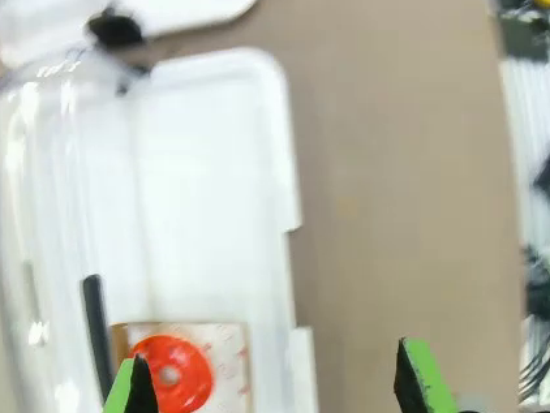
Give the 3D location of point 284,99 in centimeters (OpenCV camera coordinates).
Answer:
(1.0, -10.3, 44.9)

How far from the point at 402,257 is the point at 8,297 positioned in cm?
37.5

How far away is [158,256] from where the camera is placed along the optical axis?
18.92 inches

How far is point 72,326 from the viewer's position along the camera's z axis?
0.483m

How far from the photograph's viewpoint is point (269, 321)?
47.5 centimetres

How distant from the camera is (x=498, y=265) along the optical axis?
1.564ft

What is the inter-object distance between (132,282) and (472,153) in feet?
1.271

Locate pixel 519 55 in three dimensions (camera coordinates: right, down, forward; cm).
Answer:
(35.4, -21.7, 59.4)

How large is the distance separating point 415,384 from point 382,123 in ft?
1.269

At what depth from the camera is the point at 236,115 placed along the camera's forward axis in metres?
0.470

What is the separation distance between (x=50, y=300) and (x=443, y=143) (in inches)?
18.27

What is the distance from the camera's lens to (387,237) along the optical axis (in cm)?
47.9

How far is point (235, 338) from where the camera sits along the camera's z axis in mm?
466

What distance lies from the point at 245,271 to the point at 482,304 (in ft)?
0.859

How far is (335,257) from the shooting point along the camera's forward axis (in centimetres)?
48.0

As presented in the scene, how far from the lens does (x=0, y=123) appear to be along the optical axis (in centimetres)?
31.4

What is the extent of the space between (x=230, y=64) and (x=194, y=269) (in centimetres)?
21.0

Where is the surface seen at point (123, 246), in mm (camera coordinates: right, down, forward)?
(-160, 43, 482)
